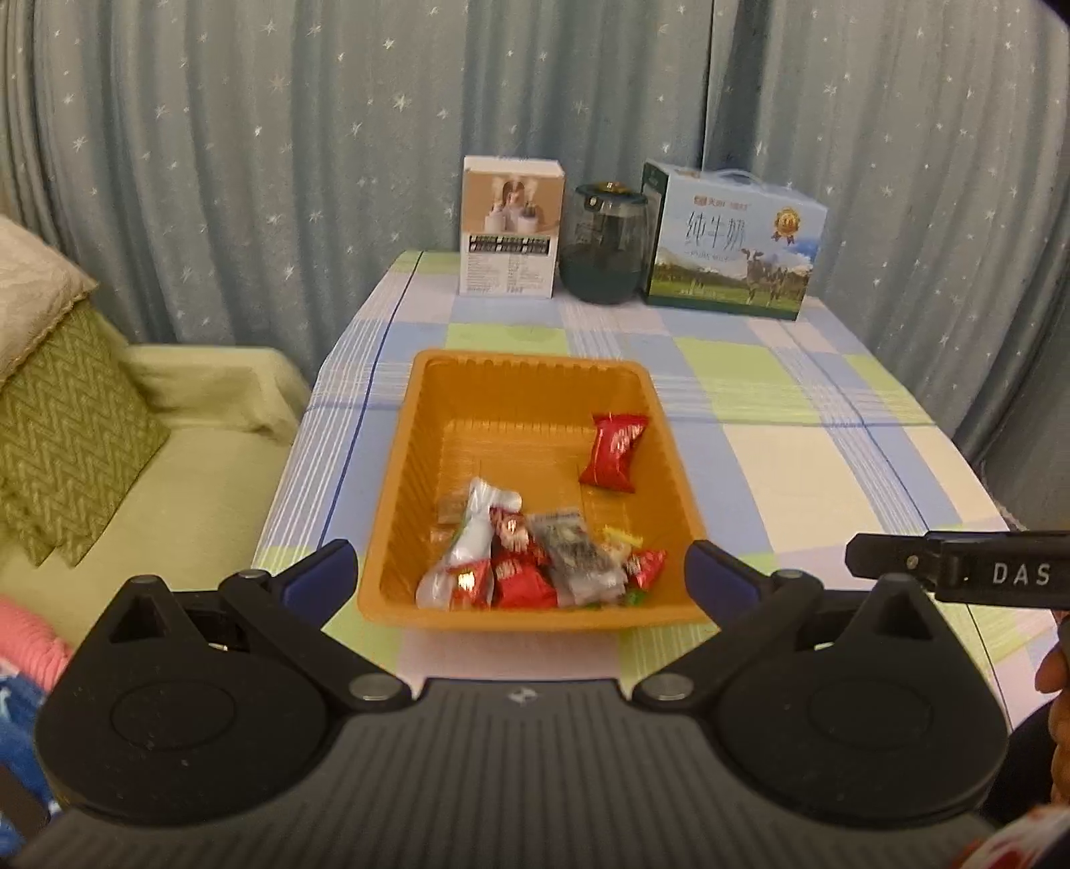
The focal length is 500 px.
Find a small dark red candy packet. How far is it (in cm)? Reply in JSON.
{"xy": [607, 468], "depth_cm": 40.3}
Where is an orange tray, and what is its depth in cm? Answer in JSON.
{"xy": [507, 420], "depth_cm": 47.4}
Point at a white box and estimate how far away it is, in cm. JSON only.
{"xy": [510, 200], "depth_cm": 60.8}
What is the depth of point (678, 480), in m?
0.349
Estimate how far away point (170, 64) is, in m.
0.581
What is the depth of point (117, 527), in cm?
67.9
